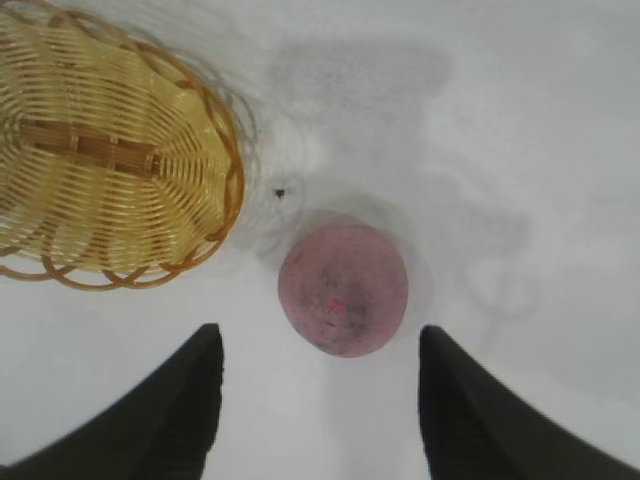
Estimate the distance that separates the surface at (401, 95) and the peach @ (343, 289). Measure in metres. ~0.105 meters
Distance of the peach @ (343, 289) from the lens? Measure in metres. ~0.226 meters
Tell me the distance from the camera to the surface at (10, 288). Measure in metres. ~0.294 meters
